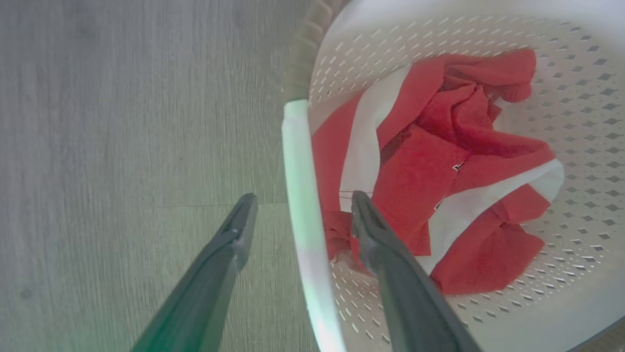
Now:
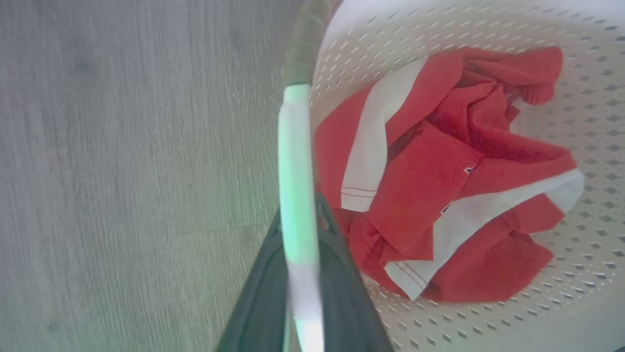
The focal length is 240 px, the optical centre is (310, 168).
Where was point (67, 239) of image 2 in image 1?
[50, 204]
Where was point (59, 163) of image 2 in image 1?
[49, 125]
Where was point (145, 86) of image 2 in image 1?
[144, 56]
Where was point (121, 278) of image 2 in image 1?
[102, 248]
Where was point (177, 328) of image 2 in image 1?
[155, 303]
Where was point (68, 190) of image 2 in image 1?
[55, 153]
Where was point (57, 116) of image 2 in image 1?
[52, 78]
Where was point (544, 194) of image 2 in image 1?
[528, 185]
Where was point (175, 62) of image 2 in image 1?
[176, 35]
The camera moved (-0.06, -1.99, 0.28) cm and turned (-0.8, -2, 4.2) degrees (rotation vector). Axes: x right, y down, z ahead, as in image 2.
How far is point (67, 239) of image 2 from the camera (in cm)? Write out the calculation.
Match in image 1: (50, 204)
Lens distortion: too large to triangulate
Estimated depth ≈ 21.8 cm
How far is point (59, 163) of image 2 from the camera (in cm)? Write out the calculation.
Match in image 1: (49, 125)
Lens distortion: too large to triangulate
Estimated depth ≈ 21.3 cm
